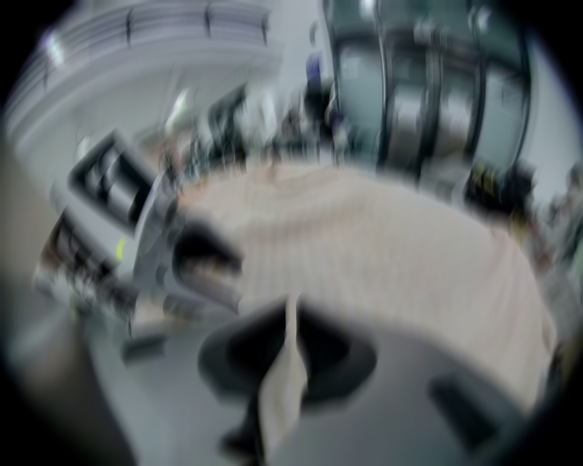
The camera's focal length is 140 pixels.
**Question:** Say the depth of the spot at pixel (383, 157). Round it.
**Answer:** ~2.21 meters.

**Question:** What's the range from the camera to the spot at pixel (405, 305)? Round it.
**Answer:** ~0.12 meters.

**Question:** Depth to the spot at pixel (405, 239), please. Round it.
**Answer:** ~0.18 meters.

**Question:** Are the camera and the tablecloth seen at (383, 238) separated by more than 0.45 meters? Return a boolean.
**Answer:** False

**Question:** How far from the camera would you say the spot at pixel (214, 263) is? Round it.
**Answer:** ~0.19 meters.

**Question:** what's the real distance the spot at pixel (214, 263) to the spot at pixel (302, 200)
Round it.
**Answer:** ~0.21 meters.

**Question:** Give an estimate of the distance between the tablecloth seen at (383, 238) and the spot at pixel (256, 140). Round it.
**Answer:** ~3.92 meters.

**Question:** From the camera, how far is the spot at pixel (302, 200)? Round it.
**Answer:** ~0.28 meters.

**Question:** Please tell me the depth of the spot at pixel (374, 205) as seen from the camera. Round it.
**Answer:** ~0.25 meters.

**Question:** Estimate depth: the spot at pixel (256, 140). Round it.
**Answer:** ~3.04 meters.

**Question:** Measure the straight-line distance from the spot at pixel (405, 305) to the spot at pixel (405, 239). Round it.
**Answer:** ~0.11 meters.

